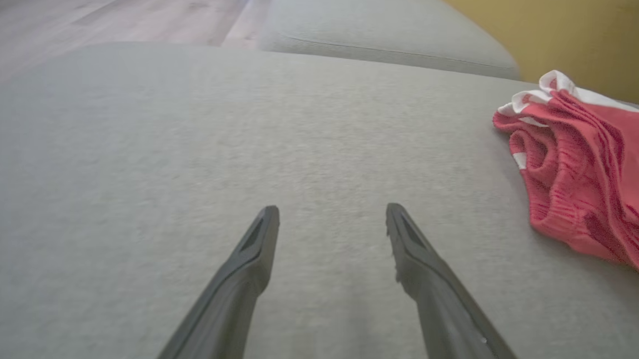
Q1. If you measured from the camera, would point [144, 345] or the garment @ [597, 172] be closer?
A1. Point [144, 345].

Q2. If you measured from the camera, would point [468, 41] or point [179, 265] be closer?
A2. Point [179, 265].

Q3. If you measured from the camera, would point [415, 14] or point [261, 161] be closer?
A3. Point [261, 161].

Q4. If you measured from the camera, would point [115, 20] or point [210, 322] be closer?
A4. Point [210, 322].

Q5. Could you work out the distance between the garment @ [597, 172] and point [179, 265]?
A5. Approximately 8.9in.

